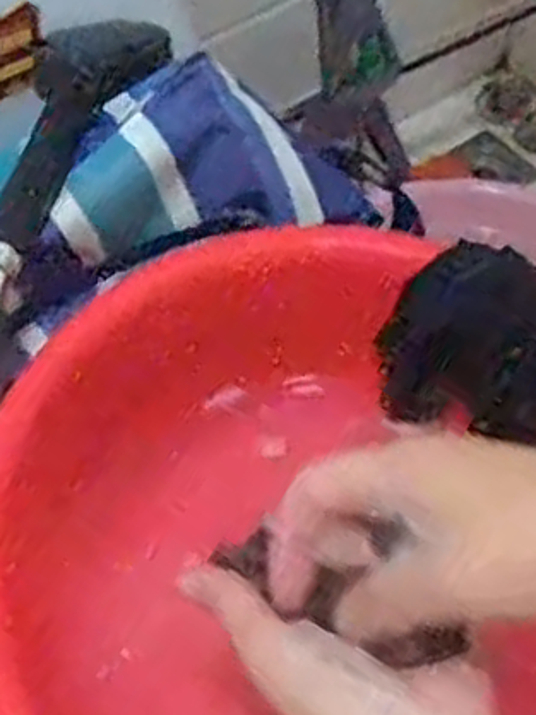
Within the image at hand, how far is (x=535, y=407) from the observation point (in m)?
0.603

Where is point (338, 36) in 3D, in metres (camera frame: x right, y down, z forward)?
(0.069, -0.314, 1.087)

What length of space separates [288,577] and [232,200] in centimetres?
27.2

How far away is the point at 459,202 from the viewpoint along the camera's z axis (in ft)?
3.911

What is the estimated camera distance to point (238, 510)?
62.3 cm

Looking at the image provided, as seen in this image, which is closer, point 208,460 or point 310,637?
point 310,637

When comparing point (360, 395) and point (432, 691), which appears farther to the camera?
point (360, 395)

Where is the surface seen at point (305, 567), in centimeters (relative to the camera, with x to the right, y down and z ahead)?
(1.4, 7.8, 42.6)

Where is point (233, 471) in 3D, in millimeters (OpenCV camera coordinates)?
(-19, 62, 623)

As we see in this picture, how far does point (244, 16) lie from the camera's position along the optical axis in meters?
1.108

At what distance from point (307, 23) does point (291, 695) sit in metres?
0.818

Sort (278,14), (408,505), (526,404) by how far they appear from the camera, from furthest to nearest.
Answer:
(278,14)
(526,404)
(408,505)

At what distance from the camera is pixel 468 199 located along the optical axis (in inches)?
46.96

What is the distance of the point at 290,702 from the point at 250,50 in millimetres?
831

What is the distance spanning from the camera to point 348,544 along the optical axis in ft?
1.383

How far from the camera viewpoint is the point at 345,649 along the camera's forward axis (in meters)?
0.412

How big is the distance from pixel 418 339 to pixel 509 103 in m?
0.897

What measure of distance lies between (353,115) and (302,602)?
786mm

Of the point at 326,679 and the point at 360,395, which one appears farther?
the point at 360,395

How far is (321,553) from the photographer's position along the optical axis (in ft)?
1.393

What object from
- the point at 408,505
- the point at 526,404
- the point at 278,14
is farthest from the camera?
the point at 278,14

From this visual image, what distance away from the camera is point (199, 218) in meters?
0.633

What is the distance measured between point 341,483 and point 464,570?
0.186ft
